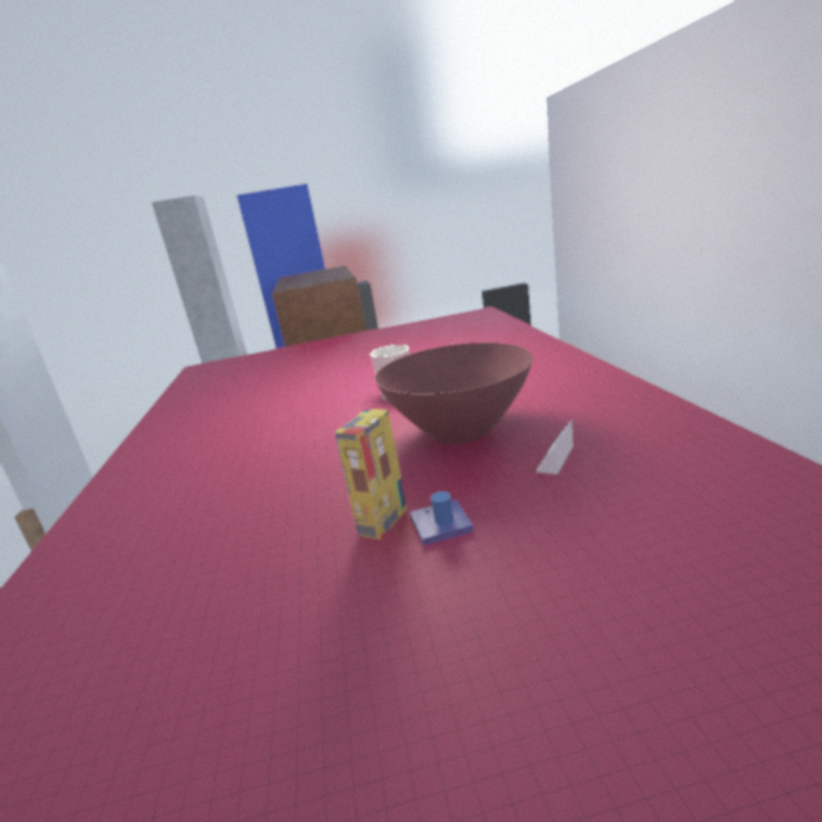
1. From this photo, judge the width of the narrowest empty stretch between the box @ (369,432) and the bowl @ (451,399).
About 115 millimetres
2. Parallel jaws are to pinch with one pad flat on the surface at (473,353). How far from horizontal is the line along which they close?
About 22°
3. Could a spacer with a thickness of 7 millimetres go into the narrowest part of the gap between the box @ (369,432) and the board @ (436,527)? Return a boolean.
True
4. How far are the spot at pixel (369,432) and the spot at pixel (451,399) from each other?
About 180 millimetres
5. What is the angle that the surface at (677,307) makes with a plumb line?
About 0°
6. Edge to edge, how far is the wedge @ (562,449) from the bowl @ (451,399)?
About 87 millimetres
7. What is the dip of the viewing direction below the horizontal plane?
About 21°
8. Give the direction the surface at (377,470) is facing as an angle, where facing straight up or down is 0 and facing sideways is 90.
About 90°
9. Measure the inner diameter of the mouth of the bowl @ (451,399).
About 252 millimetres
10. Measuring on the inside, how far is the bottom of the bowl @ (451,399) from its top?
About 114 millimetres
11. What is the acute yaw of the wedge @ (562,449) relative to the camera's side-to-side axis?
About 61°
